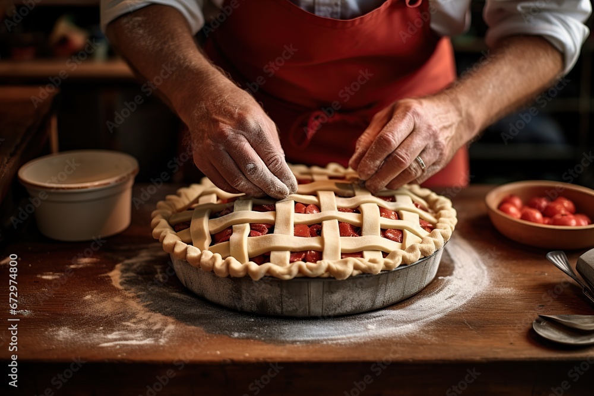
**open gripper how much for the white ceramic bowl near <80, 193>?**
11.9 cm

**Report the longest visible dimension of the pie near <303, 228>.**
28.5 cm

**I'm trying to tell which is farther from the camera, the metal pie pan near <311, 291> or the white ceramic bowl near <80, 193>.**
The white ceramic bowl

